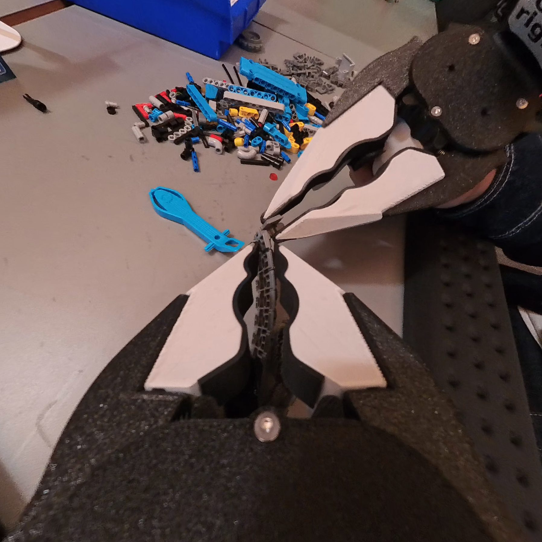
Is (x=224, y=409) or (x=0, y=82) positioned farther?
(x=0, y=82)

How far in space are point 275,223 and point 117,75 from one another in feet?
0.963

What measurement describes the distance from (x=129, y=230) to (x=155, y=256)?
0.032 meters

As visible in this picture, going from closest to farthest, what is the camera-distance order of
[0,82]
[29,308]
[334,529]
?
1. [334,529]
2. [29,308]
3. [0,82]

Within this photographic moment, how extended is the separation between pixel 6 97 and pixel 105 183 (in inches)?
5.46

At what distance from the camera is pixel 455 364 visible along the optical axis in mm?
185

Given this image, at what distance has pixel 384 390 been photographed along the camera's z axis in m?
0.063

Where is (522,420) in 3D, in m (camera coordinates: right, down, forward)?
(0.180, 0.107, 0.177)

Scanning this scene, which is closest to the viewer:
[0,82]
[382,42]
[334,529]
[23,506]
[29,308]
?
[334,529]

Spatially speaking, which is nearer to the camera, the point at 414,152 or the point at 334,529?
the point at 334,529

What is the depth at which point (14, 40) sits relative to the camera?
0.843 feet

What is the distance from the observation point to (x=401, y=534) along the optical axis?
0.039 meters

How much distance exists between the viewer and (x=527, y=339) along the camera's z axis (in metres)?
0.295

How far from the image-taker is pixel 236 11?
31.0 centimetres

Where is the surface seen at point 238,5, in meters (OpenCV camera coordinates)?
(-0.044, -0.351, 0.318)

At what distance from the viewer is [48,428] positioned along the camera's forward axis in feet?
0.432

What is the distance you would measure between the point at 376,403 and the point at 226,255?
0.165 m

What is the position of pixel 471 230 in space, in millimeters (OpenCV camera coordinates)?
(215, -44, 263)

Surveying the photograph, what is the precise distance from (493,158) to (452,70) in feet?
0.176

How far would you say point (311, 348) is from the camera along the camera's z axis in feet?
0.241

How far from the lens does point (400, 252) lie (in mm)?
255

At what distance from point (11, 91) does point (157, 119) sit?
13.0 cm

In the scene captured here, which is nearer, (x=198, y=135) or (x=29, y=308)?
(x=29, y=308)
